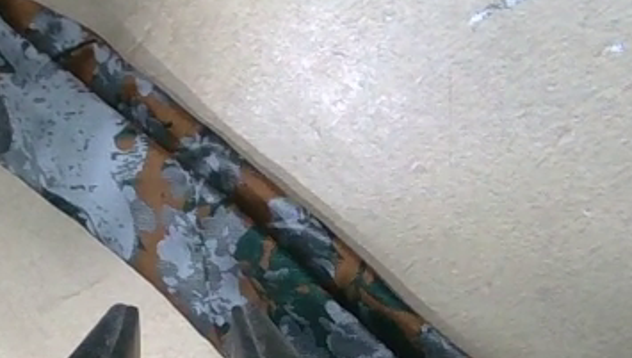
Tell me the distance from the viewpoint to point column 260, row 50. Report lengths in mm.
approx. 168 mm

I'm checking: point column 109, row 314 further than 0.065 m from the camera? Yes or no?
yes

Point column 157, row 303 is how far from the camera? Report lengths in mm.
approx. 195 mm

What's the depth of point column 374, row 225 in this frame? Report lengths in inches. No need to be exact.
approx. 6 in

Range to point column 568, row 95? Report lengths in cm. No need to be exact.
approx. 14 cm

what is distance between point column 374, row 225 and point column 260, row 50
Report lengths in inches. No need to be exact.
approx. 2 in

